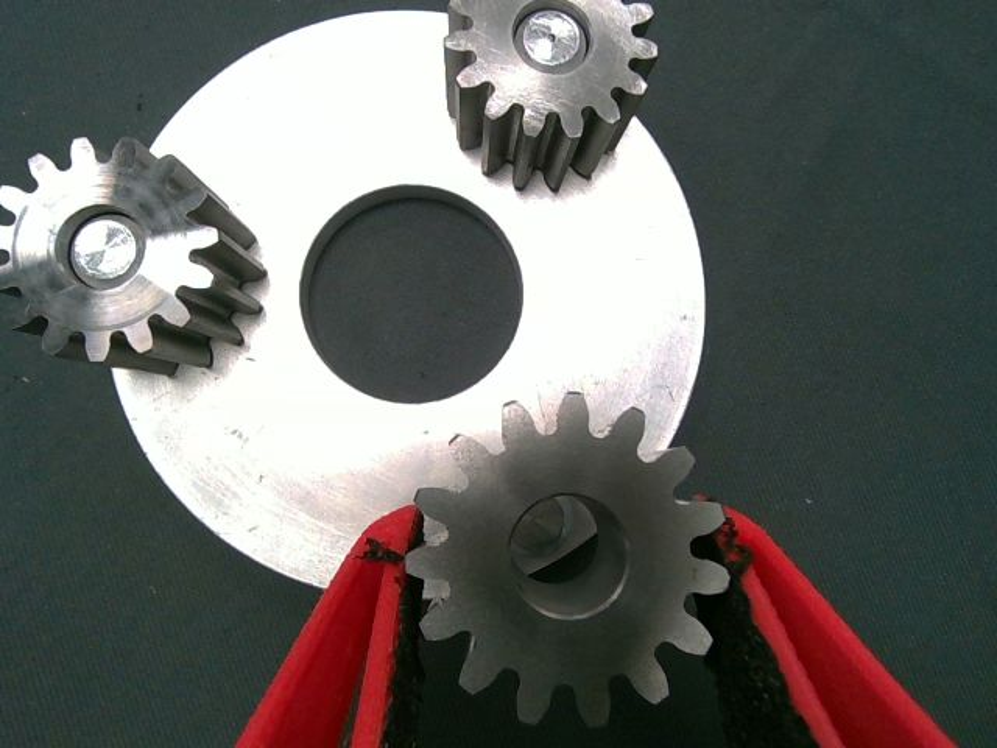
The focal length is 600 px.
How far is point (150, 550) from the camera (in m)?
0.137
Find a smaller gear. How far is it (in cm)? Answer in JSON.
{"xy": [126, 261], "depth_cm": 11.1}
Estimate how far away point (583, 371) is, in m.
0.141
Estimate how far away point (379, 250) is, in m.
0.147
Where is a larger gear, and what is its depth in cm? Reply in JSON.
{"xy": [594, 627], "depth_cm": 7.7}
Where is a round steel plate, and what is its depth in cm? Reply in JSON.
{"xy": [327, 117], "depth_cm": 14.2}
